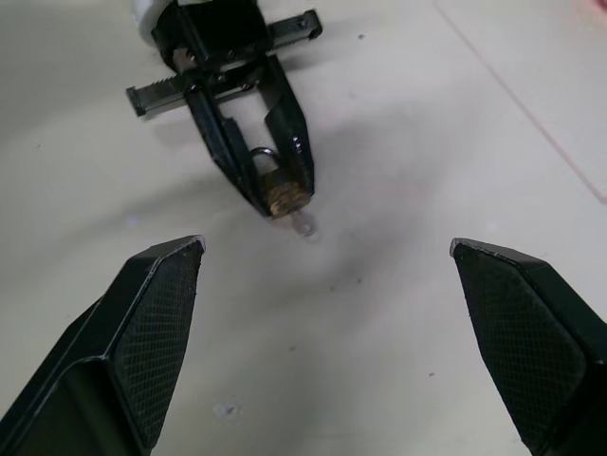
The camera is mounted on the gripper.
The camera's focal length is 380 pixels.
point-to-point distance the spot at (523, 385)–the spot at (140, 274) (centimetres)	7.7
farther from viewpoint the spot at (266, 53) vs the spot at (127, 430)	spot at (266, 53)
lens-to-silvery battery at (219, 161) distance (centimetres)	Silvery battery not found.
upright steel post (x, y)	Not in the image.
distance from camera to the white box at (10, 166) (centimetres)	Can't see any white box.
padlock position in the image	(282, 198)
